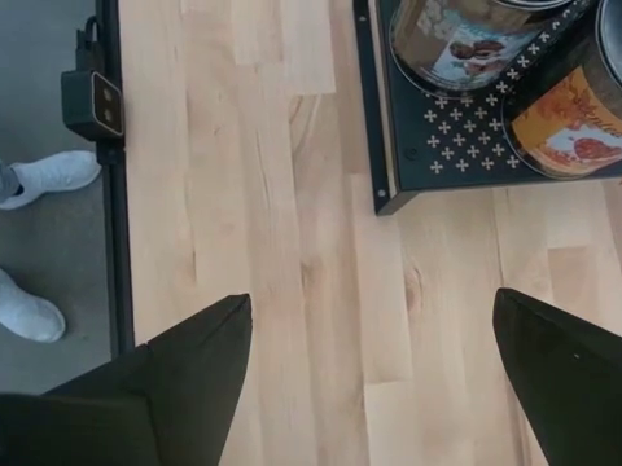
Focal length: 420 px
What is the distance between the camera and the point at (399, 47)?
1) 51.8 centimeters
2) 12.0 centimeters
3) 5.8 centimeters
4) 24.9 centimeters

4

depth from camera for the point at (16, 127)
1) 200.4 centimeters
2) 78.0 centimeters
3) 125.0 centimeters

3

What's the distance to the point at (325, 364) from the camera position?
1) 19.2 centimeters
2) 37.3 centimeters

2

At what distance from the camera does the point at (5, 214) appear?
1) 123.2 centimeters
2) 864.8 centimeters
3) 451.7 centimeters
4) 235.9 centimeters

1

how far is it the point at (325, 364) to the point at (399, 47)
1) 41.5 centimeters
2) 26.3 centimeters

2

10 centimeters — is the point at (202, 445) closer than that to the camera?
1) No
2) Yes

2

